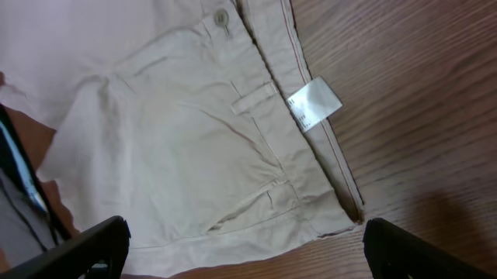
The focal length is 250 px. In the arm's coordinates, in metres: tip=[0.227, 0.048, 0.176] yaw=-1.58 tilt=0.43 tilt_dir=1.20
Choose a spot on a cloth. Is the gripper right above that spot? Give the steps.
Cloth: pixel (180, 154)
Going straight down, the gripper lands at: (317, 128)
Error right in the picture: about -0.176 m
Error up in the picture: about -0.055 m
Picture right, in the arm's axes = (cos(yaw), sin(yaw)) = (cos(-1.58), sin(-1.58)) = (-0.009, -1.000)
Picture up, in the arm's axes = (-sin(yaw), cos(yaw)) = (1.000, -0.009)
Move = error right * picture right + error up * picture up = -0.176 * (-0.009, -1.000) + (-0.055) * (1.000, -0.009) = (-0.053, 0.176) m
Target = tip + move = (0.227, 0.048) + (-0.053, 0.176) = (0.174, 0.224) m
Distance to move = sqrt((-0.053)^2 + 0.176^2) = 0.184 m
Lined up (within 0.02 m)? 0.184 >= 0.02, so no
